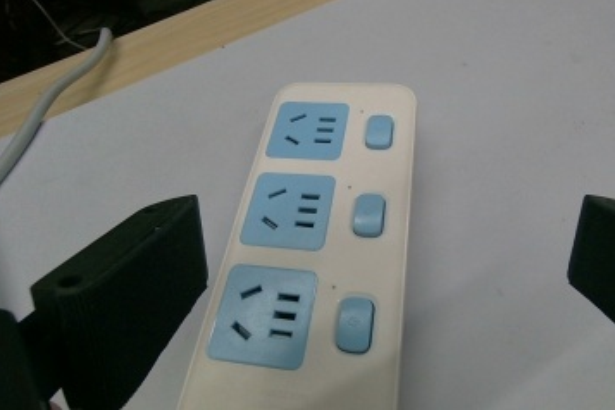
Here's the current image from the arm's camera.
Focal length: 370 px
In camera-relative terms, what left/right, up/down and forward/back movement carries the slightly glossy blue button seen at (354,335) to the position of the power strip seen at (297,350)? [m] Round it.
Answer: 0.02 meters left, 0.01 meters down and 0.00 meters forward
Is the slightly glossy blue button under 0.025 meters across? (Y/N)
Answer: Y
